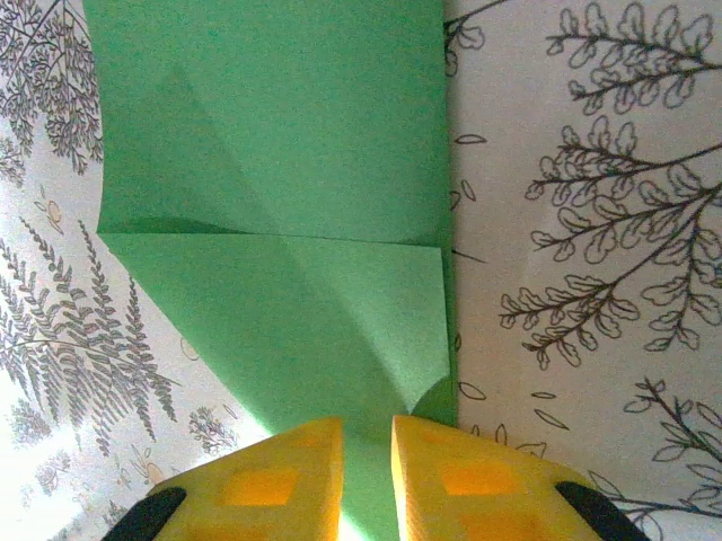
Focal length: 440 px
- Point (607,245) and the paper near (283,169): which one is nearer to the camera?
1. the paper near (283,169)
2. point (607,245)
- 2
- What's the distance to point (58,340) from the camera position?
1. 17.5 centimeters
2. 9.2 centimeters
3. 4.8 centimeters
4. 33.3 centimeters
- 1
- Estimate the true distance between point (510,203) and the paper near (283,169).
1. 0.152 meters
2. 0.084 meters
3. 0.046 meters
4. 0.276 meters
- 3
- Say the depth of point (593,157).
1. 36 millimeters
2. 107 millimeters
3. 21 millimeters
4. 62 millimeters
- 4
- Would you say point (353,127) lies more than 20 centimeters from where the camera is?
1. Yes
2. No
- 2
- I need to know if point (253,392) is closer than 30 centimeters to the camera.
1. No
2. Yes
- 2
